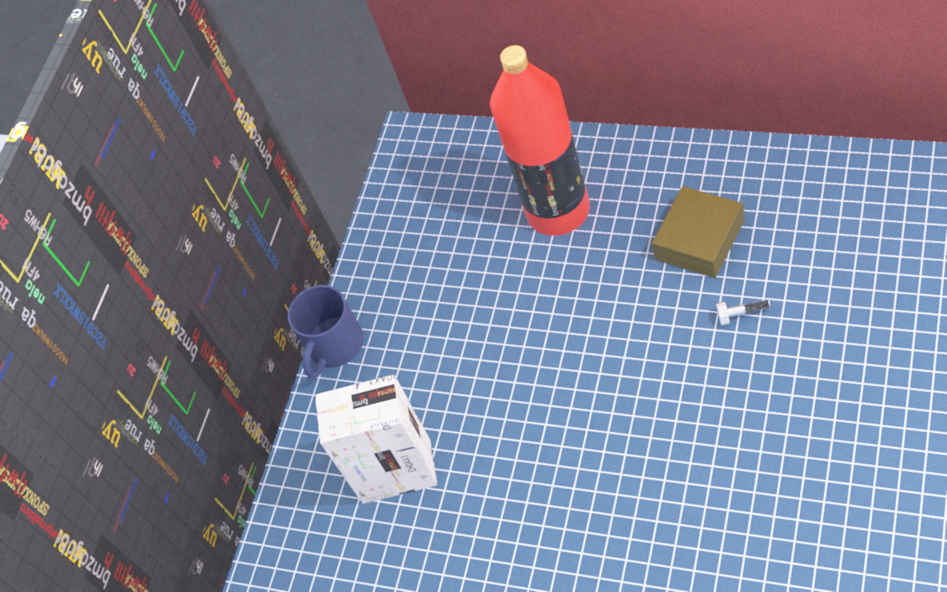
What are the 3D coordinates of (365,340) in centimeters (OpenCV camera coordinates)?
(-14.3, 5.9, 184.5)

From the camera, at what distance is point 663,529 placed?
63.54 inches

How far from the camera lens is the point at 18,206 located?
1590mm

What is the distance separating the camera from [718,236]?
5.786 ft

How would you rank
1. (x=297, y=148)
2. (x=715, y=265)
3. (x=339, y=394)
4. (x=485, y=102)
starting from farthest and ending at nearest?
(x=297, y=148) > (x=485, y=102) > (x=715, y=265) > (x=339, y=394)

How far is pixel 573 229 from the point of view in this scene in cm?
186.4

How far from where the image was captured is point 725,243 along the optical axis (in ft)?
5.800

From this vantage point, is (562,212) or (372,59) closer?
(562,212)

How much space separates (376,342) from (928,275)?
70.3 cm

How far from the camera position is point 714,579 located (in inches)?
61.79

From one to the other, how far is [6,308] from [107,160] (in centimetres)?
25.8

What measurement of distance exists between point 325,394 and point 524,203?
1.325 feet

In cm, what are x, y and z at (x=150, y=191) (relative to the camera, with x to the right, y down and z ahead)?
(-42.9, -13.9, 185.3)

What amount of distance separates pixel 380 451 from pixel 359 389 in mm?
78

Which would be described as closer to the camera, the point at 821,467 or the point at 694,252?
the point at 821,467

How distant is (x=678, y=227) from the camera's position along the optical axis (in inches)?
70.23

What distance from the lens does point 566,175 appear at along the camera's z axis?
177.4cm
